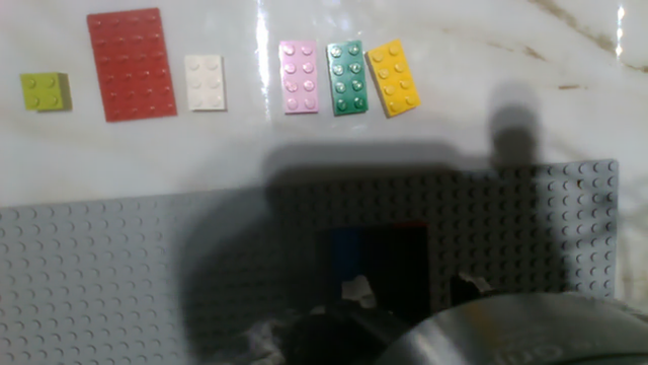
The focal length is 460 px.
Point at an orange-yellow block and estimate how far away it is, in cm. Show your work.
Pixel: (386, 57)
Opposite edges: (381, 45), (404, 110)
Apparent size = sqrt((404 - 381)^2 + (110 - 45)^2) = 69 px
True size: about 3.2 cm
Depth = focal length * true size / apparent size = 460 * 3.2 / 69 = 21.3 cm
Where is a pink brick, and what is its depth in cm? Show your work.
Pixel: (298, 54)
Opposite edges: (297, 41), (300, 113)
Apparent size = sqrt((300 - 297)^2 + (113 - 41)^2) = 72 px
True size: about 3.3 cm
Depth = focal length * true size / apparent size = 460 * 3.3 / 72 = 21.1 cm
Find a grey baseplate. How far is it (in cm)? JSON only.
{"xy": [143, 277], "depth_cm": 22.8}
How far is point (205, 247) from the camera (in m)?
0.227
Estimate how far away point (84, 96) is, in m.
0.213
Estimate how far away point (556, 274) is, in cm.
24.4
